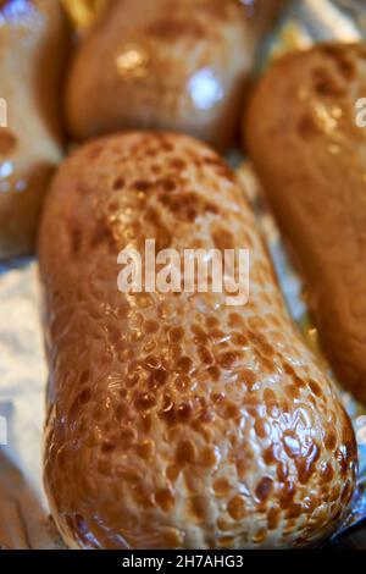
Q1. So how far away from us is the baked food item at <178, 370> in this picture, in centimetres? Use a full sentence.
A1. The distance between the lens and the baked food item at <178, 370> is 33.2 cm.

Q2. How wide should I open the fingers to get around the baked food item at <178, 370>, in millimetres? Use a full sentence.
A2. The true width of the baked food item at <178, 370> is 86 mm.

